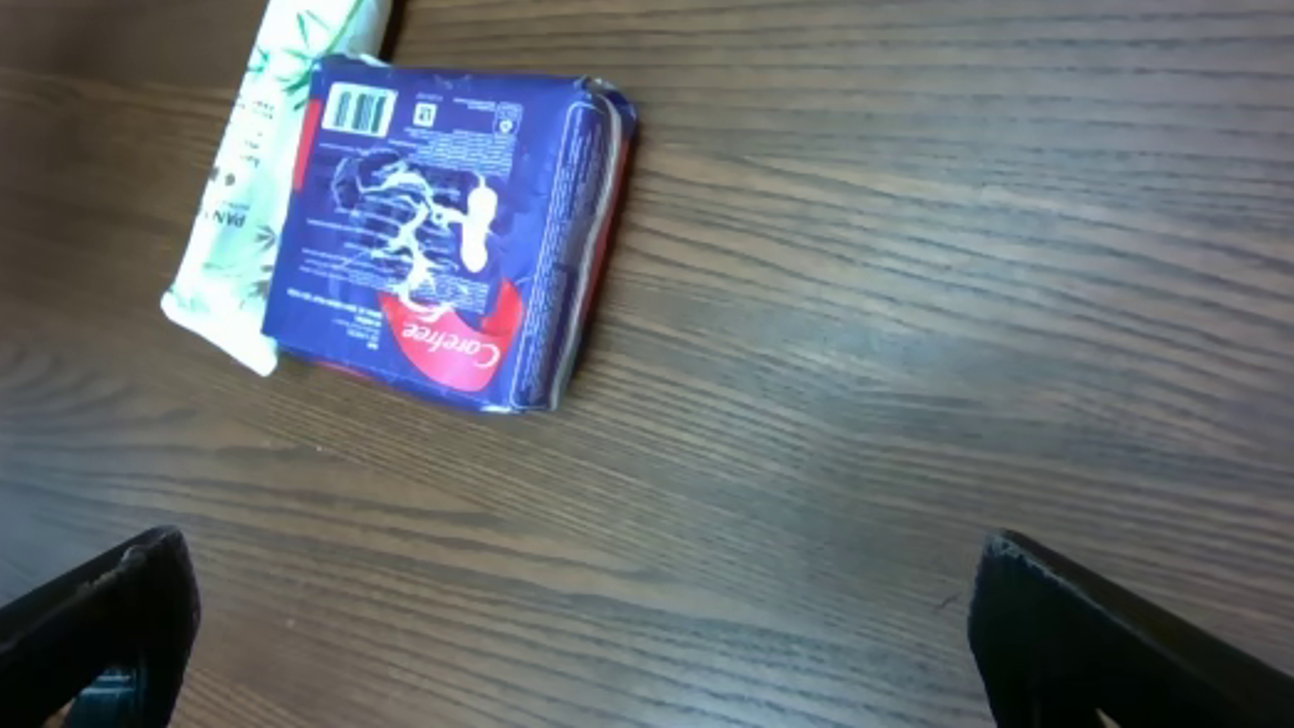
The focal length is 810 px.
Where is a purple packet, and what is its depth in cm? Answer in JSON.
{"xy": [456, 162], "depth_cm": 29.0}
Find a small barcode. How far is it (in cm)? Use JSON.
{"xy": [357, 112], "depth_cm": 30.9}
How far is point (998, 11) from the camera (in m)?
0.28
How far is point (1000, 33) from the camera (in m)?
0.28
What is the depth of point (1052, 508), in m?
0.26
